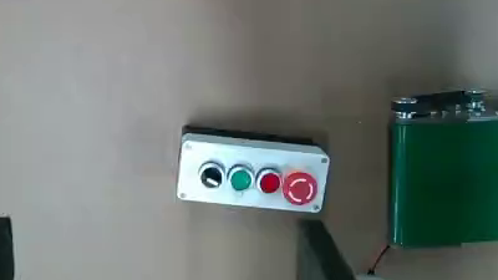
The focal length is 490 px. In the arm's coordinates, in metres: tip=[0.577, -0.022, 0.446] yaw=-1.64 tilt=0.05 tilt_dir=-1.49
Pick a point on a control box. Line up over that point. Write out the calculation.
Control box: pixel (253, 168)
Going straight down, the gripper lands at: (165, 68)
Error right in the image ≈ 0.099 m
Error up in the image ≈ -0.109 m
Image right, in the arm's axes = (cos(yaw), sin(yaw)) = (cos(-1.64), sin(-1.64)) = (-0.069, -0.998)
Image up, in the arm's axes = (-sin(yaw), cos(yaw)) = (0.998, -0.069)
Move = error right × image right + error up × image up = 0.099 × (-0.069, -0.998) + (-0.109) × (0.998, -0.069) = (-0.116, -0.091) m
Goal = tip + move = (0.577, -0.022) + (-0.116, -0.091) = (0.461, -0.113) m
Distance to move = √((-0.116)² + (-0.091)²) = 0.147 m
Lined up before the move (within 0.02 m)? 0.147 ≥ 0.02, so no
